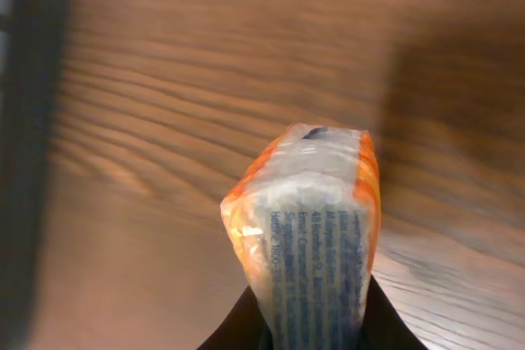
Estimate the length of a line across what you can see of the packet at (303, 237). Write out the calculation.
Actual size ≈ 2.7 cm
Edge pixels: (230, 237), (376, 237)
Apparent size = 376 - 230 = 146 px
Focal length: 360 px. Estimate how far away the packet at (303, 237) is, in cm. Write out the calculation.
Distance = focal length · actual size / apparent size = 360 · 2.7 / 146 = 6.7 cm
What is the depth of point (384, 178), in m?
0.165
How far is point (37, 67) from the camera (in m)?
0.244
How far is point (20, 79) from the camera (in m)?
0.235
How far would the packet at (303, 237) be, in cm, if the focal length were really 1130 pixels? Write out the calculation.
Distance = focal length · actual size / apparent size = 1130 · 2.7 / 146 = 20.9 cm
